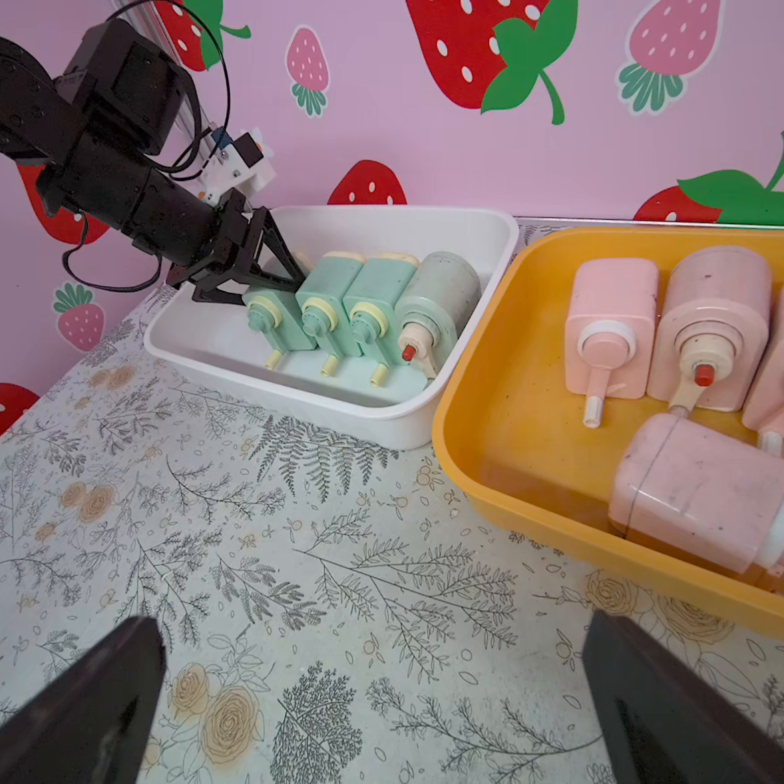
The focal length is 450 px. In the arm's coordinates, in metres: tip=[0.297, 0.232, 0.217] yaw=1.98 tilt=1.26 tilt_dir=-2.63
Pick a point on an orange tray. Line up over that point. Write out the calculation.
Orange tray: at (500, 456)
Going straight down, the gripper lands at: (484, 781)
Gap right in the picture ≈ 0.043 m
Gap up in the picture ≈ 0.179 m
Picture right, in the arm's axes = (cos(yaw), sin(yaw)) = (cos(1.98), sin(1.98)) = (-0.398, 0.917)
Picture up, in the arm's axes = (-sin(yaw), cos(yaw)) = (-0.917, -0.398)
Move = gap right × picture right + gap up × picture up = 0.043 × (-0.398, 0.917) + 0.179 × (-0.917, -0.398) = (-0.181, -0.032) m
Target = tip + move = (0.297, 0.232) + (-0.181, -0.032) = (0.116, 0.200) m
Distance to move = √((-0.181)² + (-0.032)²) = 0.184 m
Lined up already (within 0.02 m)? 0.184 ≥ 0.02, so no
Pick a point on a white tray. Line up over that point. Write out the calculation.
White tray: at (293, 404)
Going straight down, the gripper lands at: (484, 781)
Gap right in the picture ≈ -0.116 m
Gap up in the picture ≈ 0.229 m
Picture right, in the arm's axes = (cos(yaw), sin(yaw)) = (cos(1.98), sin(1.98)) = (-0.398, 0.917)
Picture up, in the arm's axes = (-sin(yaw), cos(yaw)) = (-0.917, -0.398)
Move = gap right × picture right + gap up × picture up = -0.116 × (-0.398, 0.917) + 0.229 × (-0.917, -0.398) = (-0.164, -0.198) m
Target = tip + move = (0.297, 0.232) + (-0.164, -0.198) = (0.133, 0.034) m
Distance to move = √((-0.164)² + (-0.198)²) = 0.257 m
Lined up already (within 0.02 m)? 0.257 ≥ 0.02, so no
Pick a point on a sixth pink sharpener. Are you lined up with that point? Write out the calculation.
Sixth pink sharpener: at (701, 491)
Going straight down, the gripper lands at: (484, 781)
Gap right in the picture ≈ 0.125 m
Gap up in the picture ≈ 0.087 m
Picture right, in the arm's axes = (cos(yaw), sin(yaw)) = (cos(1.98), sin(1.98)) = (-0.398, 0.917)
Picture up, in the arm's axes = (-sin(yaw), cos(yaw)) = (-0.917, -0.398)
Move = gap right × picture right + gap up × picture up = 0.125 × (-0.398, 0.917) + 0.087 × (-0.917, -0.398) = (-0.130, 0.080) m
Target = tip + move = (0.297, 0.232) + (-0.130, 0.080) = (0.167, 0.312) m
Distance to move = √((-0.130)² + 0.080²) = 0.153 m
Lined up (within 0.02 m)? 0.153 ≥ 0.02, so no
